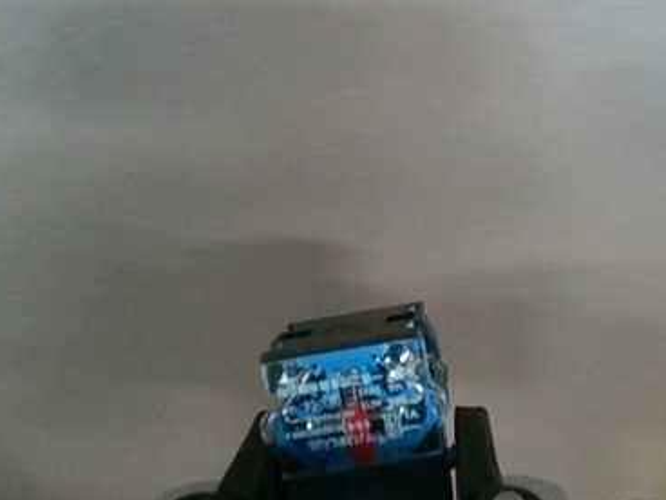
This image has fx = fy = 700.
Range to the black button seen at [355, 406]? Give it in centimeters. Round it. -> ~14 centimeters
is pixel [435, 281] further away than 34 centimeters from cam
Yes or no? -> No
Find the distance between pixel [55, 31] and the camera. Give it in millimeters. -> ~205 millimeters
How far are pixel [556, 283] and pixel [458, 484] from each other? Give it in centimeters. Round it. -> ~9 centimeters
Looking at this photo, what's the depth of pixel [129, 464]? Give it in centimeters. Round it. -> ~24 centimeters
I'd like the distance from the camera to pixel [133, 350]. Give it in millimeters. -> ~231 millimeters
